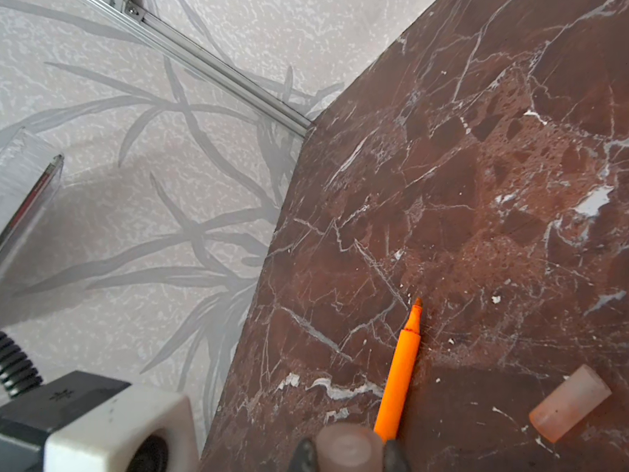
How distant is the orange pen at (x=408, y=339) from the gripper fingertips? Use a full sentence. The gap between the jaw tips and the orange pen at (x=408, y=339) is about 213 mm.
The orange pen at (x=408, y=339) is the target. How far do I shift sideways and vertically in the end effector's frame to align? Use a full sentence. It's 51 mm to the right and 117 mm down in the gripper's frame.
